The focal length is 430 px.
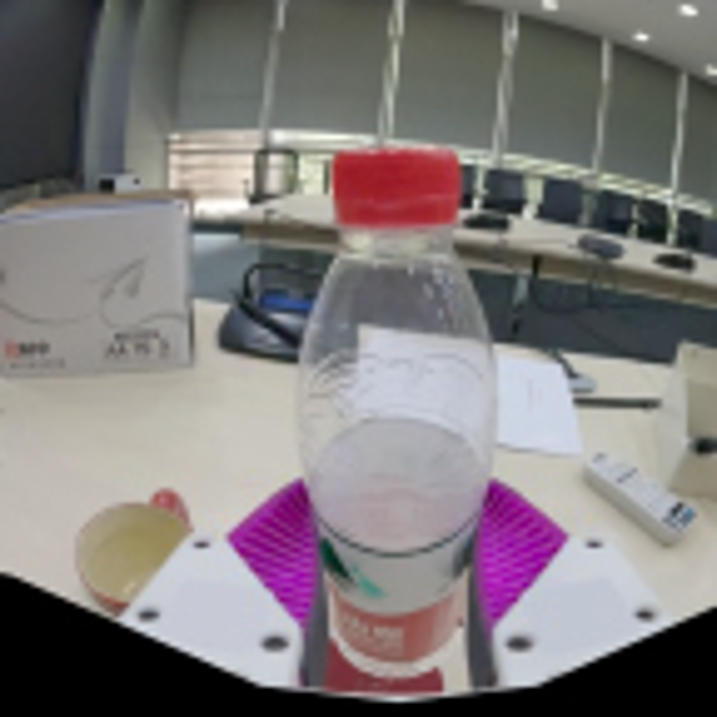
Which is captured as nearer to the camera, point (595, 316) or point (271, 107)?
point (595, 316)

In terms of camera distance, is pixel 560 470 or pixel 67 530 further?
pixel 560 470

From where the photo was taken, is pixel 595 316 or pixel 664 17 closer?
pixel 595 316

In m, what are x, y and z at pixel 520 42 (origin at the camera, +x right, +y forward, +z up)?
(1.844, 3.849, 3.687)

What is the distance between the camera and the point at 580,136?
431.2cm

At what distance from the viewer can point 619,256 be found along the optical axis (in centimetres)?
149.9

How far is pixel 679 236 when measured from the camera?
4519 millimetres

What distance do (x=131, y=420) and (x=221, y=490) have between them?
15.9cm

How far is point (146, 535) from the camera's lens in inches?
8.34

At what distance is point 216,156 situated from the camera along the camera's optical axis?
458.9 centimetres

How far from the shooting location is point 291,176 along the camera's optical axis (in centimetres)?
450.0

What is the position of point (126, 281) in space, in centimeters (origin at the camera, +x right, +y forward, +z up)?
(-28.9, 47.8, 8.6)

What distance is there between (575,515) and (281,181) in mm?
4866

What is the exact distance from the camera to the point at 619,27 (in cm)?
314.7

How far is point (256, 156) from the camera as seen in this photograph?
425.3 centimetres

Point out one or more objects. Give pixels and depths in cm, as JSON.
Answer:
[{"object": "paper cup", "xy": [131, 545], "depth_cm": 20.2}]

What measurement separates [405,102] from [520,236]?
3.477 m

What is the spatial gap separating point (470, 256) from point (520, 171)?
379.7cm
